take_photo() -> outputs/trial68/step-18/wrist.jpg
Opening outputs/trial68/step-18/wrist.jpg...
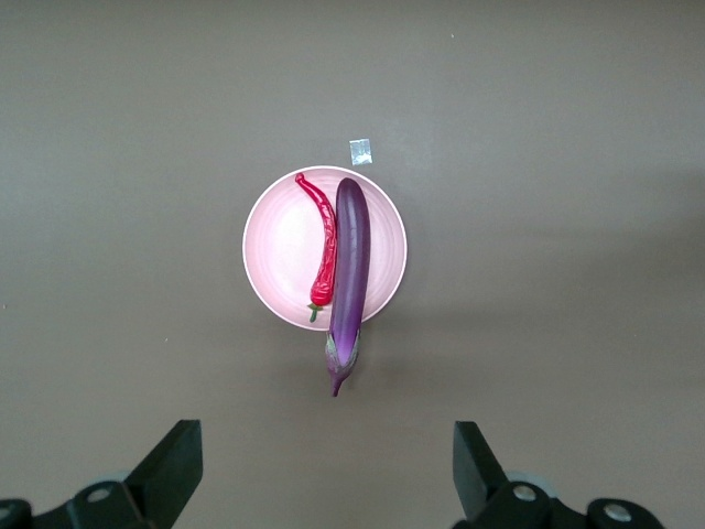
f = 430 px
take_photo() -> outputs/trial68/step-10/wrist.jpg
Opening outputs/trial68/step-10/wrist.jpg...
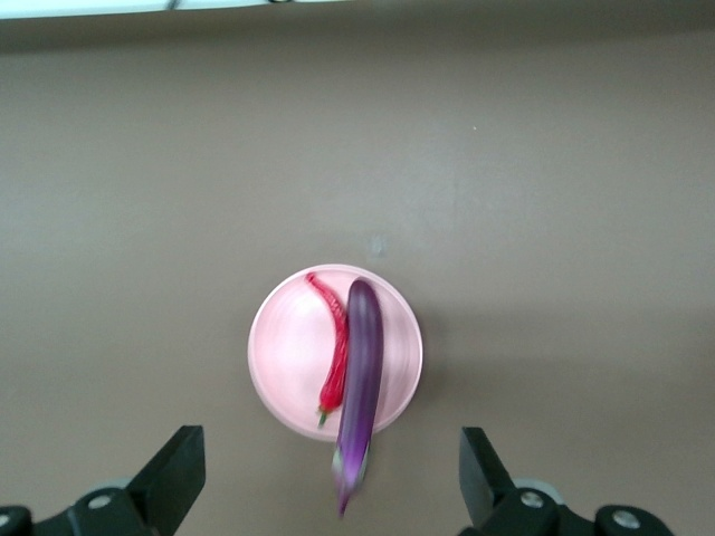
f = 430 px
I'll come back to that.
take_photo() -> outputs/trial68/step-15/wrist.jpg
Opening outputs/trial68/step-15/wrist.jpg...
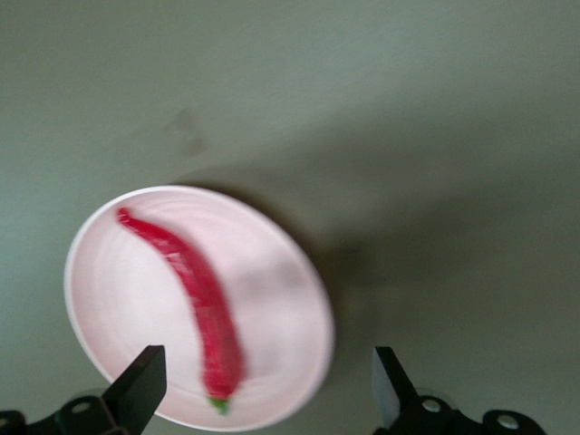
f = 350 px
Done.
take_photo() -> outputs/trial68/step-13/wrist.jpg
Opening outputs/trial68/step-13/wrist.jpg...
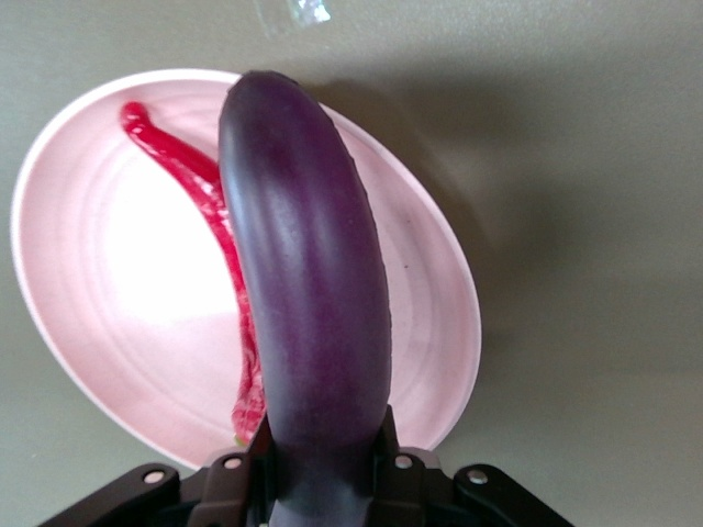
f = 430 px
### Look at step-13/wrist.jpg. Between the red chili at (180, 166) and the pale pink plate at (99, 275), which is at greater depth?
pale pink plate

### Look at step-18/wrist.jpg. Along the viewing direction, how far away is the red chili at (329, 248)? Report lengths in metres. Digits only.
0.508

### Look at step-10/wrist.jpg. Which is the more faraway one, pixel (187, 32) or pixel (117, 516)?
pixel (187, 32)

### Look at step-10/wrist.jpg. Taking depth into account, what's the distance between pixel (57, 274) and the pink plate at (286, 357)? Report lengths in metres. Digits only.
0.320

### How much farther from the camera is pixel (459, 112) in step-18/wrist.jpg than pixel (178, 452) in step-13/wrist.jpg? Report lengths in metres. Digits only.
0.287

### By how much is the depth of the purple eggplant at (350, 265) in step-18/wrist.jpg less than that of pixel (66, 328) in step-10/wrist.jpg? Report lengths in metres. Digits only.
0.081

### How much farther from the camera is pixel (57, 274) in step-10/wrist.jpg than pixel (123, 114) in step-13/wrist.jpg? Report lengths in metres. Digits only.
0.392

